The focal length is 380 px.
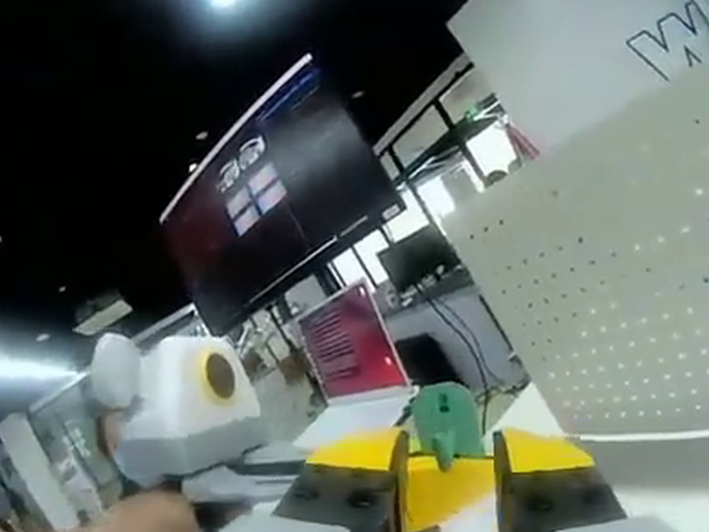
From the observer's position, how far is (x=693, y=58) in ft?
4.680

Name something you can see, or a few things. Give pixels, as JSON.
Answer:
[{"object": "hook assembly", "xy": [444, 424]}]

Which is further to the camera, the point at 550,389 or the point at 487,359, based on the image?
the point at 487,359

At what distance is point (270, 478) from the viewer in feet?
0.477

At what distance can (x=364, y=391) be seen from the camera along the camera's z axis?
0.835m

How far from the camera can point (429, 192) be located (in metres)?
4.766

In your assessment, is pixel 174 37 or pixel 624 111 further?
pixel 174 37

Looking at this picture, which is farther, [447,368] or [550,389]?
[447,368]

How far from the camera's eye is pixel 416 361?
264.5 centimetres

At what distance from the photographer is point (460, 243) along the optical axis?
45.8cm

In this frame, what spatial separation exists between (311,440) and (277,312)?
145.39 inches

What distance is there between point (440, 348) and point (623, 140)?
253.5 cm

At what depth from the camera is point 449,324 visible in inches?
100.86

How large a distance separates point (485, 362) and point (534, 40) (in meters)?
2.435

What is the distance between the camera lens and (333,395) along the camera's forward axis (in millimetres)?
952

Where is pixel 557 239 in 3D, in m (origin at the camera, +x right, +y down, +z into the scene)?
(0.200, -0.025, 0.340)

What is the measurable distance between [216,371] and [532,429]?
556 millimetres

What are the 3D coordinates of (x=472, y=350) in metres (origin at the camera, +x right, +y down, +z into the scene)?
(0.802, 0.591, 2.518)
